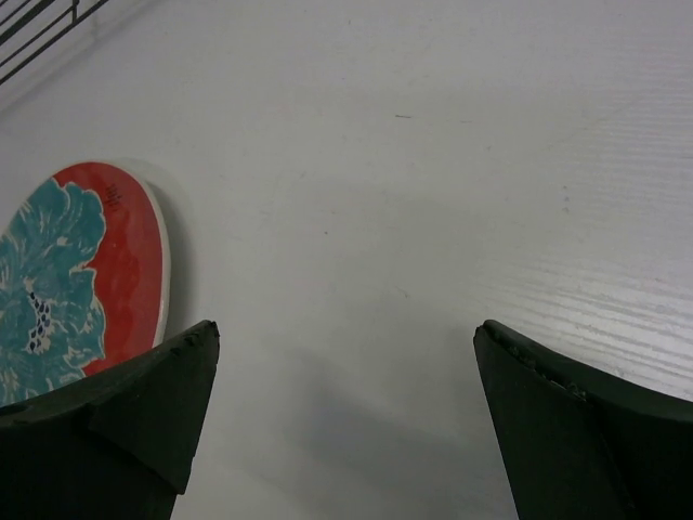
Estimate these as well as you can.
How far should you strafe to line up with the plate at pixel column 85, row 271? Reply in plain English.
For the fingers to line up with the plate at pixel column 85, row 271, the hand should shift 17.6 cm left.
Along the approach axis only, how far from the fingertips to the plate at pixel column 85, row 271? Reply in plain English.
Looking down the gripper's axis, the fingertips are behind the plate at pixel column 85, row 271 by 10.5 cm.
